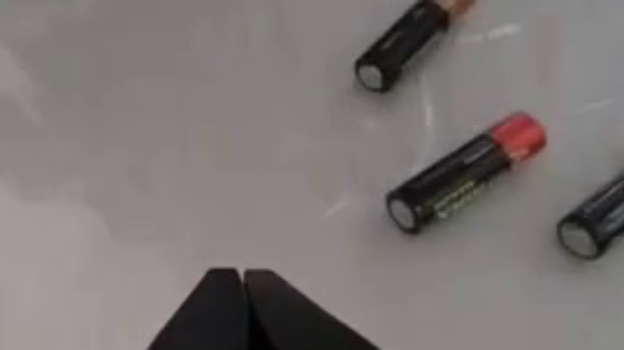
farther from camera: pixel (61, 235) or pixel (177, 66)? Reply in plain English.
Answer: Pixel (177, 66), I'd say.
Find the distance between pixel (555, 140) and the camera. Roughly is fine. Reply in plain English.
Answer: Maybe 25 centimeters.
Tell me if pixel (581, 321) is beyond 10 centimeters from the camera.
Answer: Yes.
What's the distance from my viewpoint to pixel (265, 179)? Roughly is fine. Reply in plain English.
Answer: Estimated at 23 centimeters.
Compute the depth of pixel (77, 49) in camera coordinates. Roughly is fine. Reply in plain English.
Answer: Roughly 24 centimeters.
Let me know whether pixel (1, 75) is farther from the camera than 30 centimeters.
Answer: No.
